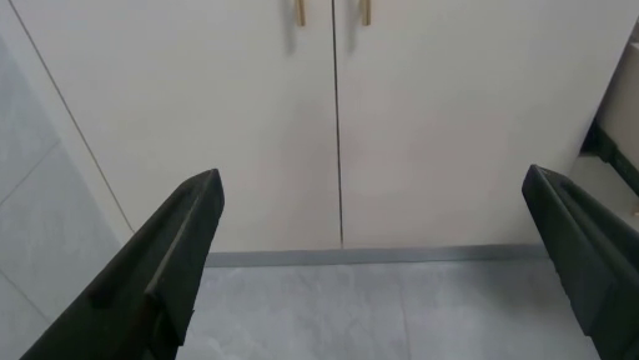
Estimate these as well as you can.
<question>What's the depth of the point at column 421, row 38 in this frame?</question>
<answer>Roughly 57.0 centimeters.</answer>
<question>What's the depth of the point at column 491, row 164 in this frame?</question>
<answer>Roughly 71.2 centimeters.</answer>
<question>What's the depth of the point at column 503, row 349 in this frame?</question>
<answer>Roughly 79.0 centimeters.</answer>
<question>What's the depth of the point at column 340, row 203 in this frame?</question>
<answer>Roughly 77.2 centimeters.</answer>
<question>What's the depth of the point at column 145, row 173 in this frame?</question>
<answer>Roughly 71.4 centimeters.</answer>
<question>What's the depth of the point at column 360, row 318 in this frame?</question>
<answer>Roughly 86.4 centimeters.</answer>
